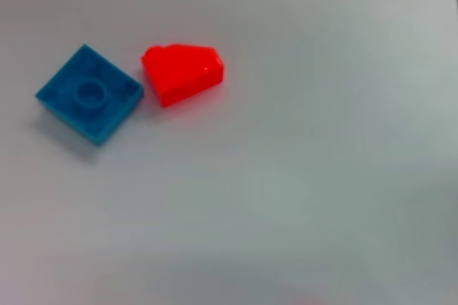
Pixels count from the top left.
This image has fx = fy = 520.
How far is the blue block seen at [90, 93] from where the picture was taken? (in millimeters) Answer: About 229 millimeters.
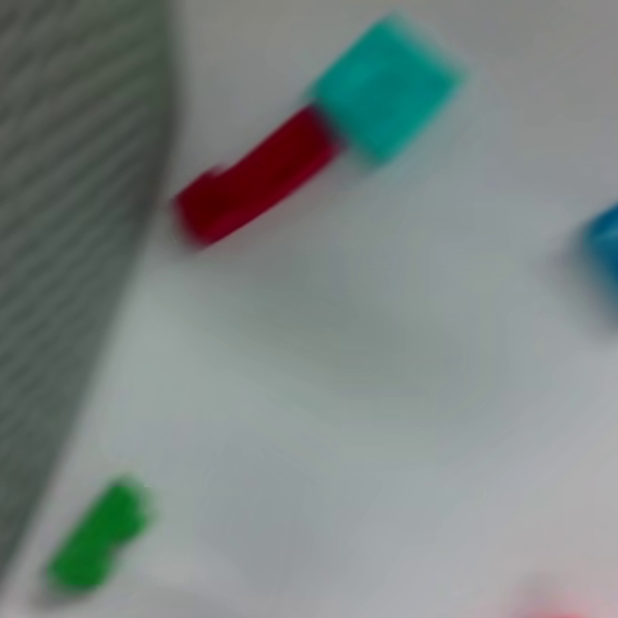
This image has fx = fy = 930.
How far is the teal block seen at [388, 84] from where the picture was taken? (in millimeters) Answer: About 273 millimeters.
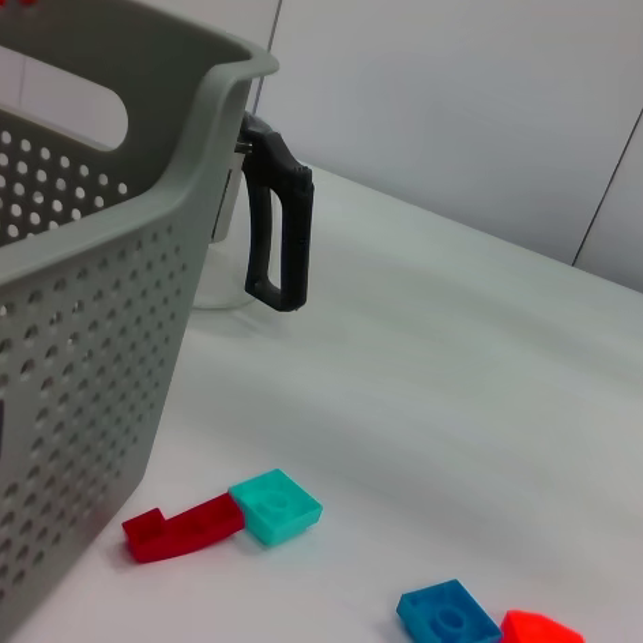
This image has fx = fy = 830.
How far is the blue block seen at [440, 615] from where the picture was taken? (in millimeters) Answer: About 343 millimeters.
